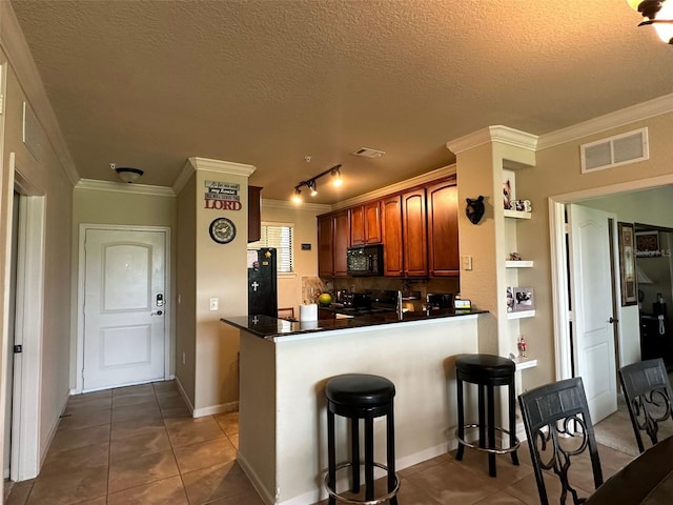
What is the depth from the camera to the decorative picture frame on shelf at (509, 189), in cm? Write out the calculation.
Opposite edges: (508, 169), (510, 209)
Actual span parallel to the image plane ~ 35.8 cm
Span in the image = sqrt((510 - 508)**2 + (209 - 169)**2) = 40 px
Focal length ~ 370 px
Distance from the camera = focal length * actual span / span in the image = 370 * 35.8 / 40 = 331.1 cm
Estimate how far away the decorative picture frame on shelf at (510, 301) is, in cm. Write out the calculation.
Opposite edges: (510, 286), (511, 312)
Actual span parallel to the image plane ~ 21.9 cm
Span in the image = sqrt((511 - 510)**2 + (312 - 286)**2) = 26 px
Distance from the camera = focal length * actual span / span in the image = 370 * 21.9 / 26 = 311.7 cm
